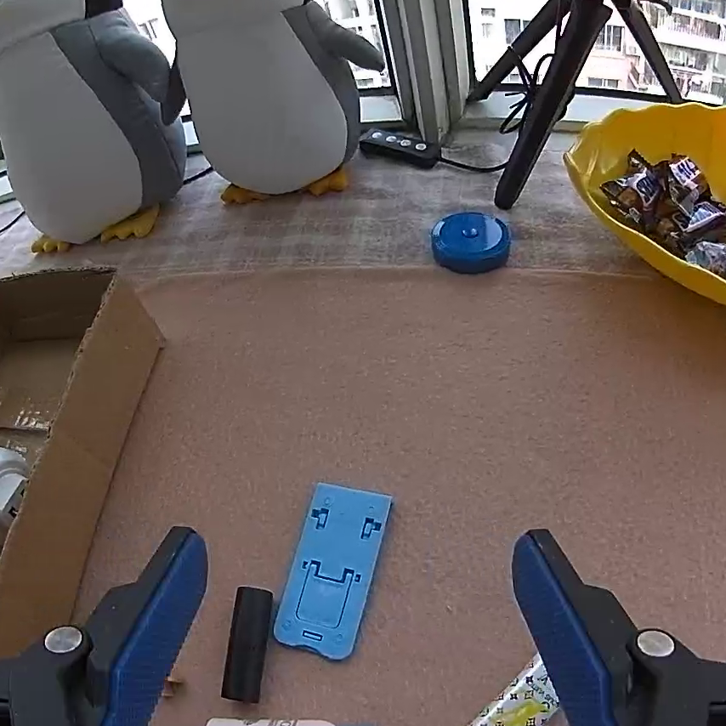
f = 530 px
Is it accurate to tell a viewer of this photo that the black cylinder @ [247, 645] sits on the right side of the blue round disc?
no
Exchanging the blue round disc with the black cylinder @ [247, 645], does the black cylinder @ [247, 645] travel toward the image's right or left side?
right
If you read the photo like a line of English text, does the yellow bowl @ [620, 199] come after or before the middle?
after
